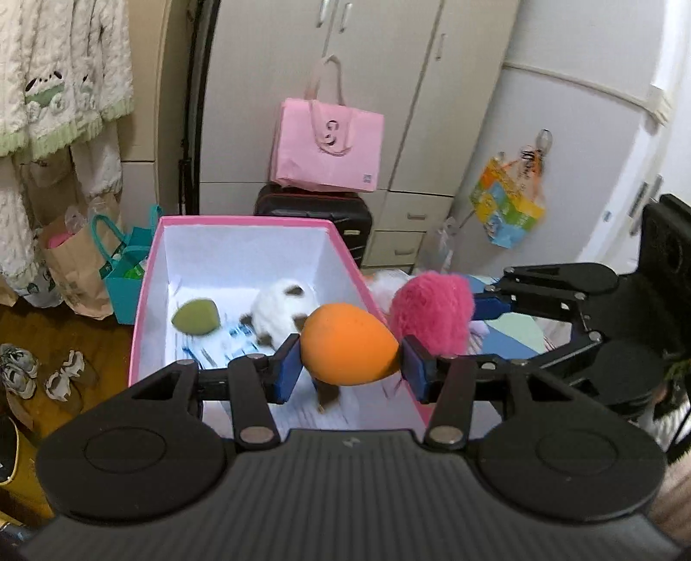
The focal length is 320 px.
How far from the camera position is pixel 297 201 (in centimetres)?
93.3

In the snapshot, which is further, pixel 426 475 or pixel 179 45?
pixel 179 45

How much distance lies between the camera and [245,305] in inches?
15.30

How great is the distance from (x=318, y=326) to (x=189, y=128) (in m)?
1.191

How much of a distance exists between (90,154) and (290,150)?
67.2cm

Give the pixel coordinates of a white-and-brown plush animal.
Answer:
[279,310]

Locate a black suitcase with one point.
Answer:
(315, 215)

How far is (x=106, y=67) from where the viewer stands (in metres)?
0.567

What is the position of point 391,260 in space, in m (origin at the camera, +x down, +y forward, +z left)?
(-0.032, 1.471, -0.191)

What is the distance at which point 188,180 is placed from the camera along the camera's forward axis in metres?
1.026

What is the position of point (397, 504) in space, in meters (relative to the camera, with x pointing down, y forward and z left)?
(0.037, 0.039, -0.007)

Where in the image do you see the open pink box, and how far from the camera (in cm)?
(242, 223), 35.1 cm

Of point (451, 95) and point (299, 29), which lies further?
point (451, 95)

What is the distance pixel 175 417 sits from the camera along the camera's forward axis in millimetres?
59

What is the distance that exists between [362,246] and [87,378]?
3.474ft

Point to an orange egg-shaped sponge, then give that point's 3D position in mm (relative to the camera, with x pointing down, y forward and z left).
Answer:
(349, 343), at (34, 139, 0)

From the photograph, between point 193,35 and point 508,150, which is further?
point 508,150

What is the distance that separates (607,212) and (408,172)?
74.9 cm

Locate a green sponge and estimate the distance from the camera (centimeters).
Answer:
[196,316], 31.5 centimeters

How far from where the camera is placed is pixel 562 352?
0.134 m

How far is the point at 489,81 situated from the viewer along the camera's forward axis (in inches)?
40.62

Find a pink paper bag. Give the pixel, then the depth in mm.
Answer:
[331,148], 914 mm

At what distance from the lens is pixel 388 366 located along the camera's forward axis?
142mm
